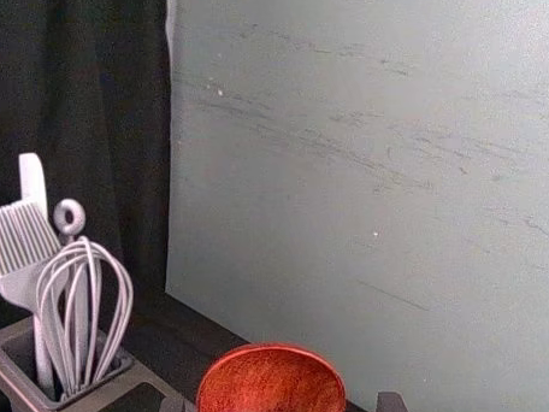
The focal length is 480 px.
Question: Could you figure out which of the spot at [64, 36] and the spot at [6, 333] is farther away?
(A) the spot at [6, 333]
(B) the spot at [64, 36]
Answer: (B)

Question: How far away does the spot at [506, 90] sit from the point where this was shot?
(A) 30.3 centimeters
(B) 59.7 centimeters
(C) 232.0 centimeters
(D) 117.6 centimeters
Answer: (B)

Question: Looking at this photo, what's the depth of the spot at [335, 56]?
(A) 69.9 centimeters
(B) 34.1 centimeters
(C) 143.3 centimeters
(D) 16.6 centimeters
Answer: (A)

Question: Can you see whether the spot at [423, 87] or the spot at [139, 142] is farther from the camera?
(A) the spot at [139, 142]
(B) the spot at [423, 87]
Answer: (A)

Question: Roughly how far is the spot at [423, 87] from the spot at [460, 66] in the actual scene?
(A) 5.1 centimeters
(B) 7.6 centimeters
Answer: (A)

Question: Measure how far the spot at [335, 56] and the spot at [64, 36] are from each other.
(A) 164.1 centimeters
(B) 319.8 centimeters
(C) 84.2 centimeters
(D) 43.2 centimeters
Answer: (D)

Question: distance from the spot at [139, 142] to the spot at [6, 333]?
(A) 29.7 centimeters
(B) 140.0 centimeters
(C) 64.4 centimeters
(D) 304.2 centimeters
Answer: (C)

